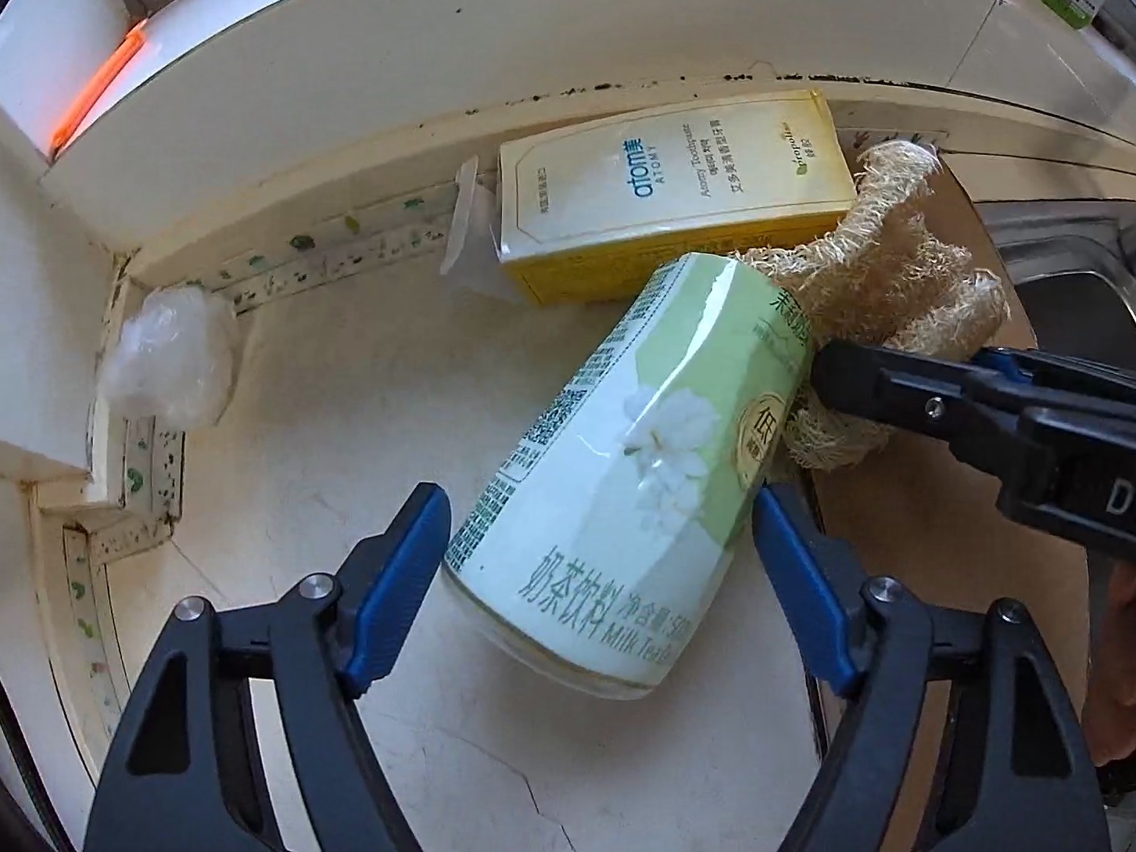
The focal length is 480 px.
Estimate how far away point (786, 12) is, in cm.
13.7
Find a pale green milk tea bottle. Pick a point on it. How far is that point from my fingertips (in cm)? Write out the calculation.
Where the fingertips would meet: pixel (592, 492), depth ≈ 13.1 cm
Pale green milk tea bottle: pixel (637, 461), depth ≈ 10.0 cm
Forward = object depth - fingertip depth = 10.0 - 13.1 = -3.1 cm
Right of the fingertips ≈ 0.9 cm
Down from the fingertips ≈ -1.5 cm
Straight-line distance = sqrt(forward^2 + right^2 + down^2) = sqrt((-3.1)^2 + 0.9^2 + (-1.5)^2) = 3.6 cm
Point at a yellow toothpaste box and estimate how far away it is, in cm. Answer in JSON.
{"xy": [667, 188], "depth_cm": 13.4}
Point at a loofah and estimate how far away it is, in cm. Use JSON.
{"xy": [895, 273], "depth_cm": 11.9}
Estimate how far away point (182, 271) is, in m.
0.15
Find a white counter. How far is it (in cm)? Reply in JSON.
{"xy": [324, 423], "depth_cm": 15.6}
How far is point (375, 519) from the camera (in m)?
0.15
